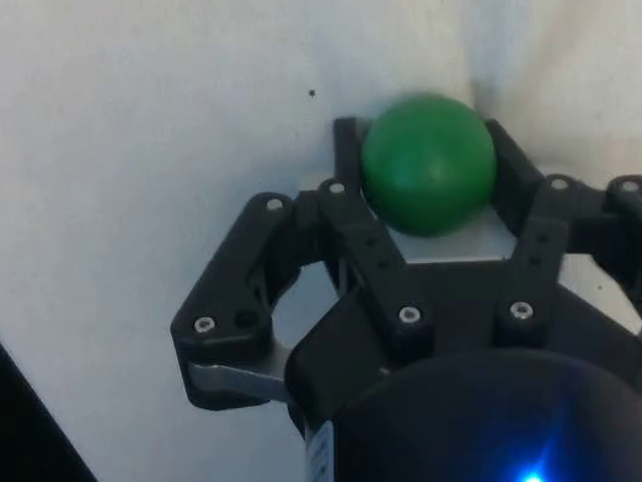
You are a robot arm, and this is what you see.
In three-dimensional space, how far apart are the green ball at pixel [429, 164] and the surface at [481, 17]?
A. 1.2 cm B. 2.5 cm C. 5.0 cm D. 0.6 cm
C

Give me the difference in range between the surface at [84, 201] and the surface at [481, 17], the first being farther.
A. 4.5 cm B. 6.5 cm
B

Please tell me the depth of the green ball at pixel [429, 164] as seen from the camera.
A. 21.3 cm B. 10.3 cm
A

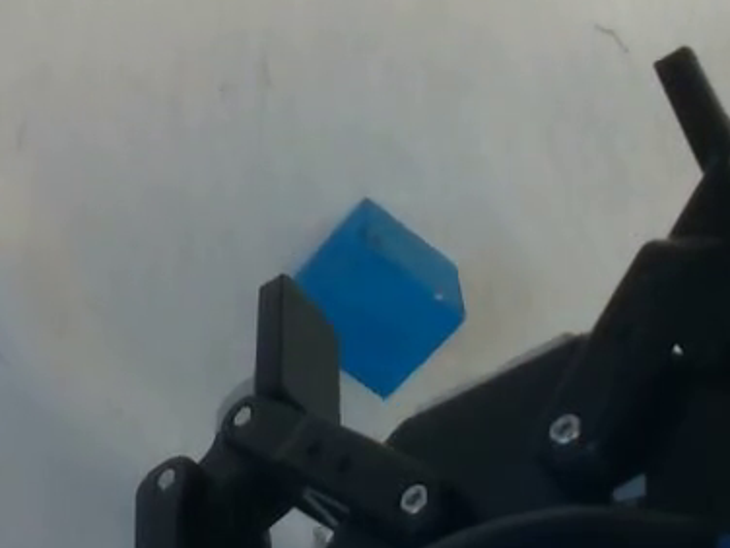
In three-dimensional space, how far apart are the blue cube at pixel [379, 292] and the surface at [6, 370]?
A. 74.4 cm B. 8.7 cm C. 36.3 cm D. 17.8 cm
D

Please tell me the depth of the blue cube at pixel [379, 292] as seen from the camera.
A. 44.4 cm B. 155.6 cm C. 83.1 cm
A

